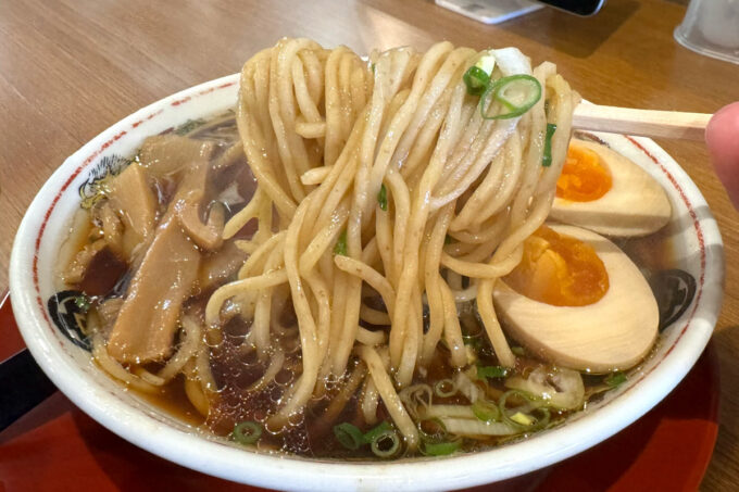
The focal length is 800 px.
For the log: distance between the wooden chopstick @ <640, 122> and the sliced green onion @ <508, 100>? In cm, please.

Looks like 4.1 cm.

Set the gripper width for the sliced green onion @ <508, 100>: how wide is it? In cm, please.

The sliced green onion @ <508, 100>: about 1.2 cm.

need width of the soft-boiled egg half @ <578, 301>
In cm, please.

Around 4.2 cm across.

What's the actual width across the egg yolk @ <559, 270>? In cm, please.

Best guess: 2.9 cm.

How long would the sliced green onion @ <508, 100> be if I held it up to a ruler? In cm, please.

close to 1.8 cm

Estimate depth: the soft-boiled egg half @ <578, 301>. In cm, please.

It's about 25.5 cm away.

